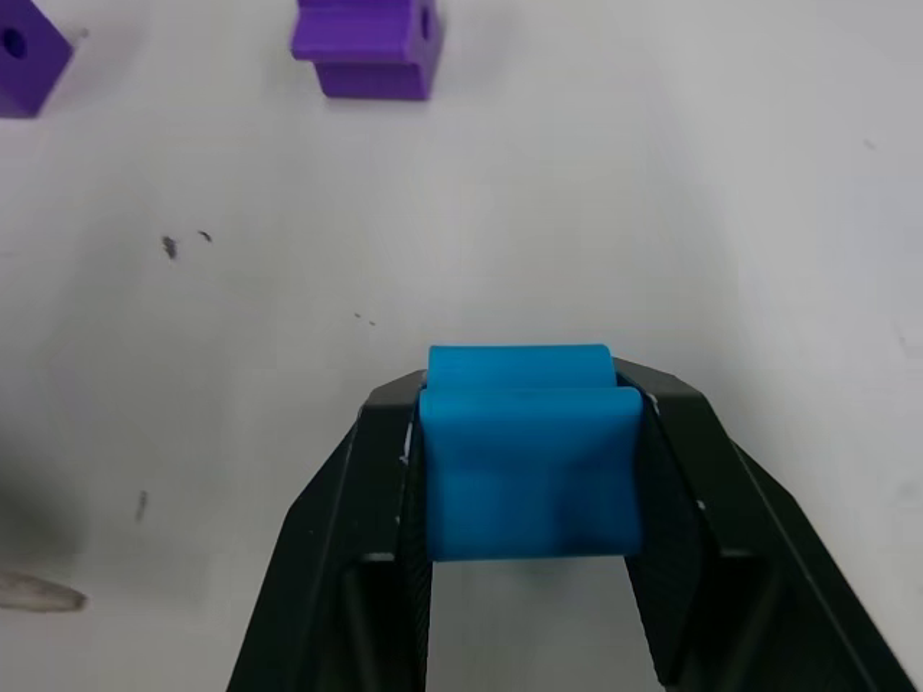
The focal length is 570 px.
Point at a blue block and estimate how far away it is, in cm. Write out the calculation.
Position in the image: (534, 451)
Endpoints: (426, 453), (637, 451)
Span in the image = √((637 - 426)² + (453 - 451)²) = 211 px
Real span ≈ 2.8 cm
Distance from the camera = focal length · real span / span in the image = 570 · 2.8 / 211 = 7.6 cm
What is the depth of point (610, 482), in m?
0.076
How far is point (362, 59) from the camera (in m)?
0.139
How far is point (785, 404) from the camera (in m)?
0.106
